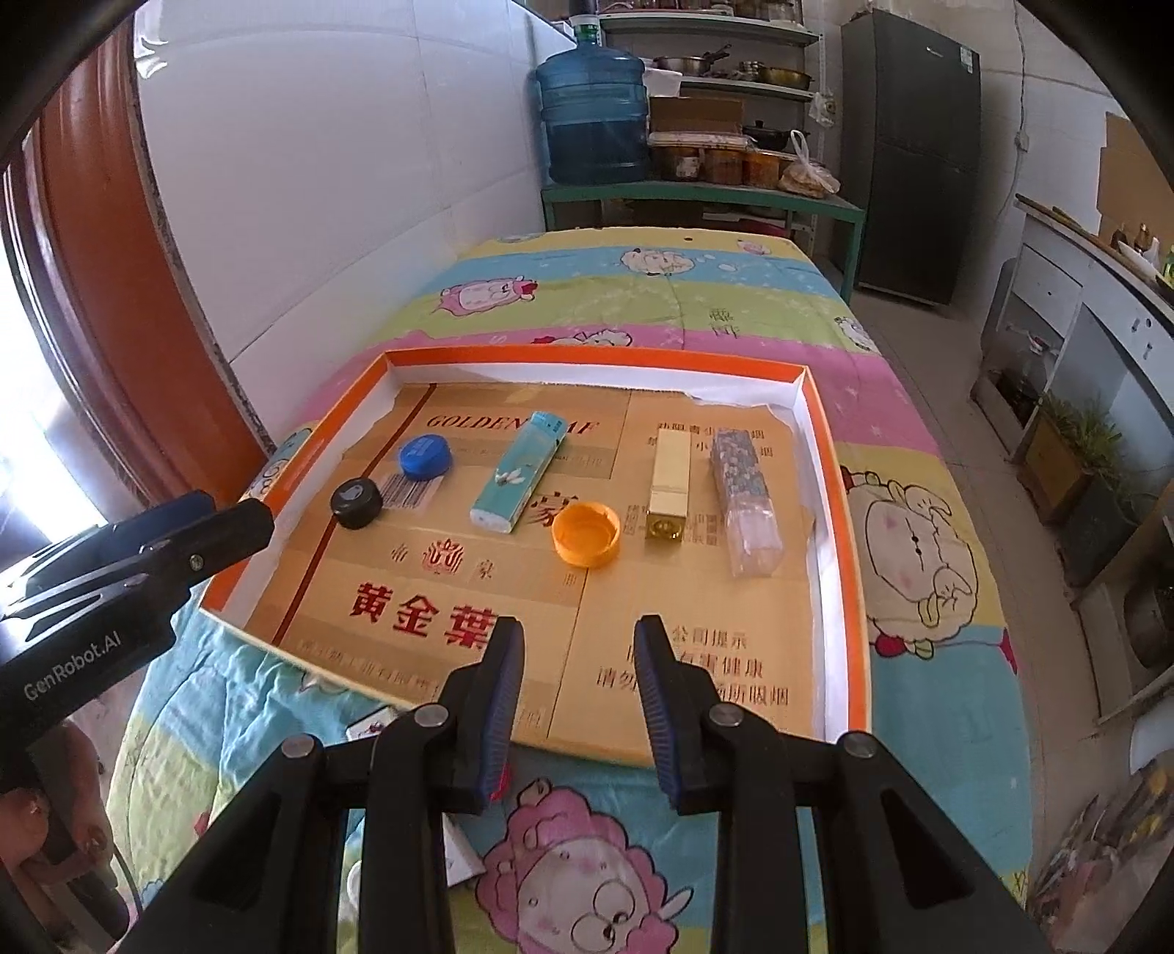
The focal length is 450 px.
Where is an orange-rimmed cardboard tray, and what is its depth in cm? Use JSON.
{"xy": [588, 358], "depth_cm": 28.0}
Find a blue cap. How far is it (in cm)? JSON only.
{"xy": [424, 456], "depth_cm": 24.1}
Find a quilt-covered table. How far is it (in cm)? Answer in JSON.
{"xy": [661, 287], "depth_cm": 41.5}
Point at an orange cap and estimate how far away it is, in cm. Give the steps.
Position in the image: (585, 534)
Endpoints: (551, 533), (620, 537)
Apparent span = √((620 - 551)² + (537 - 533)²) = 69 px
Real span ≈ 3.1 cm
Depth = focal length · real span / apparent span = 450 · 3.1 / 69 = 20.2 cm
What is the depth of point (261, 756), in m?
0.15
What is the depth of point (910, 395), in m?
1.11
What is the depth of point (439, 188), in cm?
50.3
